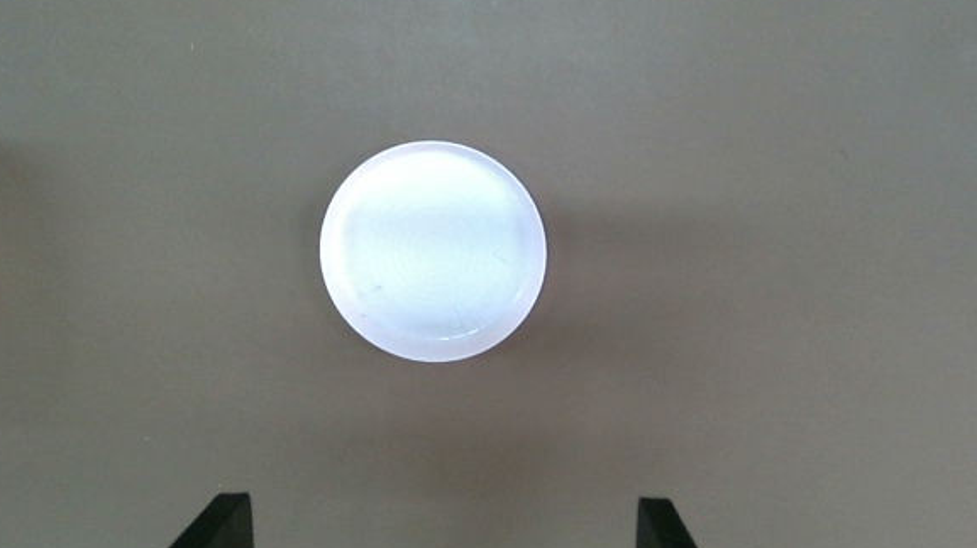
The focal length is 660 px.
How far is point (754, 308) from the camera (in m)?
0.56
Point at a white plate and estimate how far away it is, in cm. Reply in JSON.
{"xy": [434, 249], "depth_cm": 55.1}
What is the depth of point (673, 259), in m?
0.56
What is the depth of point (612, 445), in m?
0.59
